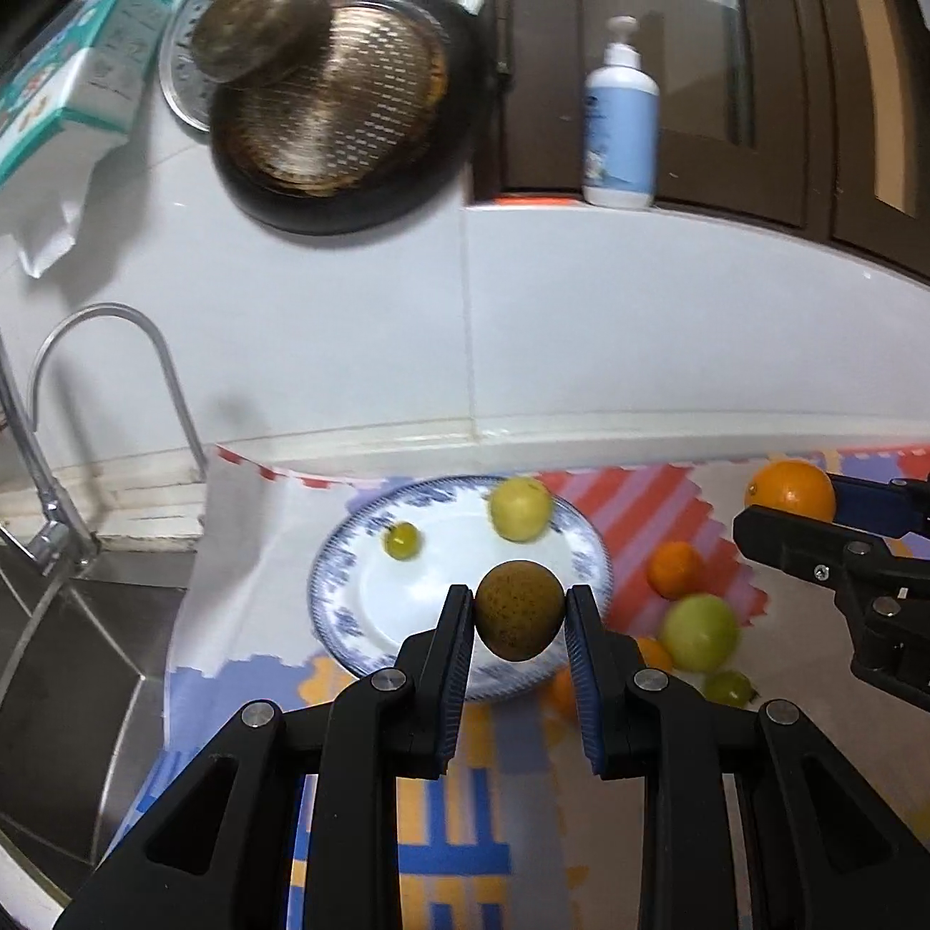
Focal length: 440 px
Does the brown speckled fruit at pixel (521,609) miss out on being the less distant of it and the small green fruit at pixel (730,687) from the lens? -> no
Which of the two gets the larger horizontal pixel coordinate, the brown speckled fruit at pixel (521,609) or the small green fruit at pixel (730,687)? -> the small green fruit
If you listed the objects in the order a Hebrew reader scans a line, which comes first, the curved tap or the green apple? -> the green apple
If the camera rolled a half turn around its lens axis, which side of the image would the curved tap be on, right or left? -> right
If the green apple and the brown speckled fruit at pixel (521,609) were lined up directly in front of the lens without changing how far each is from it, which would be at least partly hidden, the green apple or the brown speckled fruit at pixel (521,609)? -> the green apple
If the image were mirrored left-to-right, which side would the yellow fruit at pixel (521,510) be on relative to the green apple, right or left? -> right
